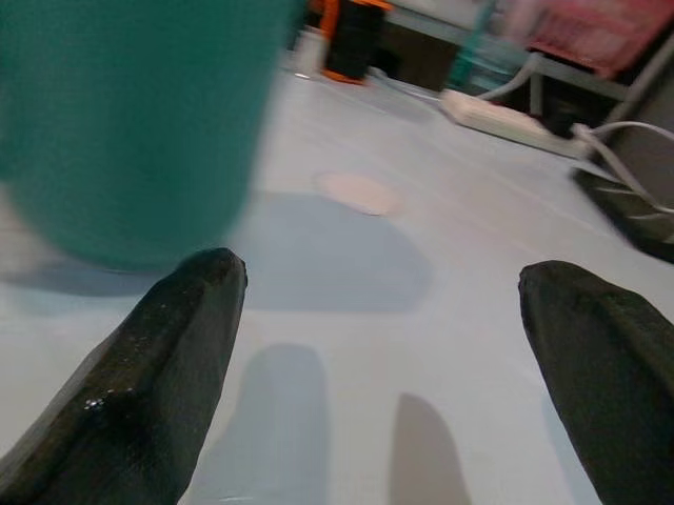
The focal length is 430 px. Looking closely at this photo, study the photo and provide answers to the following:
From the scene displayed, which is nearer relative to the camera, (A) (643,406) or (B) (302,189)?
(A) (643,406)

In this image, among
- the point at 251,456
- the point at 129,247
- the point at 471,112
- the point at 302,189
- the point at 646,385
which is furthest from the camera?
the point at 471,112

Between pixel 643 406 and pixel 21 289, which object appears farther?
pixel 21 289

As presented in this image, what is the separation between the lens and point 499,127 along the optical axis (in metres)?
0.518

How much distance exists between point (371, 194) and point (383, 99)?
248 mm

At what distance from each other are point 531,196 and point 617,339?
1.060 feet

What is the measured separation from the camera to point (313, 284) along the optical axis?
0.162 m

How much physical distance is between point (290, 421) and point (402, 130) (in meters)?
0.315

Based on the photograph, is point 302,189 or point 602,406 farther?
point 302,189

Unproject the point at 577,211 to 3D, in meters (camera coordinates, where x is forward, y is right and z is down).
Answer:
(0.371, 0.209, -0.031)

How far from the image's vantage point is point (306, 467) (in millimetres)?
106

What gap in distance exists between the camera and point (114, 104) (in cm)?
9.7

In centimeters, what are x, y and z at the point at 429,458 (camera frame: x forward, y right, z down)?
(11.7, 2.5, 5.9)

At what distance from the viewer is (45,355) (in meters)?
0.109

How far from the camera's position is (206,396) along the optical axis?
76 millimetres

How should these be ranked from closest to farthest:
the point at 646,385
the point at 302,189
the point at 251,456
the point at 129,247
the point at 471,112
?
the point at 646,385
the point at 251,456
the point at 129,247
the point at 302,189
the point at 471,112

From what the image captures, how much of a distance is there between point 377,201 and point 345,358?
122 mm

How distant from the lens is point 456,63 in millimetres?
585

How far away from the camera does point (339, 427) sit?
0.385 ft

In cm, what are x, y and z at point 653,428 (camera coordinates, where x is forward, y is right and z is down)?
(6.0, 4.5, 2.6)

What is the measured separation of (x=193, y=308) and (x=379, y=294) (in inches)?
4.28

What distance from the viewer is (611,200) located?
1.317 feet

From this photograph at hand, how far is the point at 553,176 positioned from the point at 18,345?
0.465m
